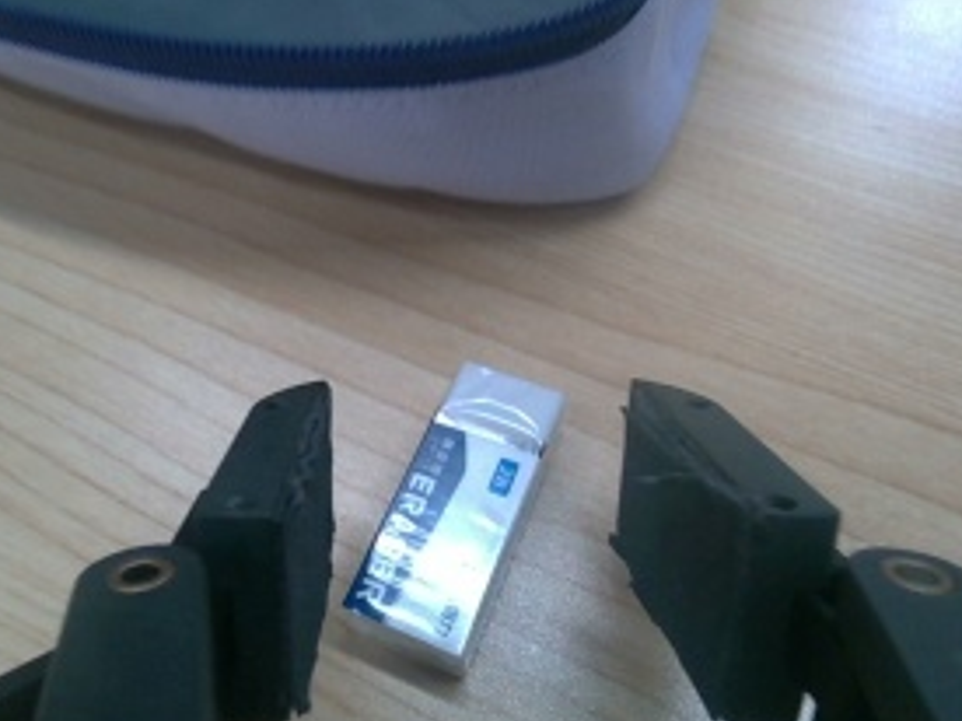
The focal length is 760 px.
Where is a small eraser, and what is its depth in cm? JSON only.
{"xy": [428, 575], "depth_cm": 10.2}
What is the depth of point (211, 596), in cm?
7.0
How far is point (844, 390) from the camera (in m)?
0.12
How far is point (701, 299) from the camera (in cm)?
13.7
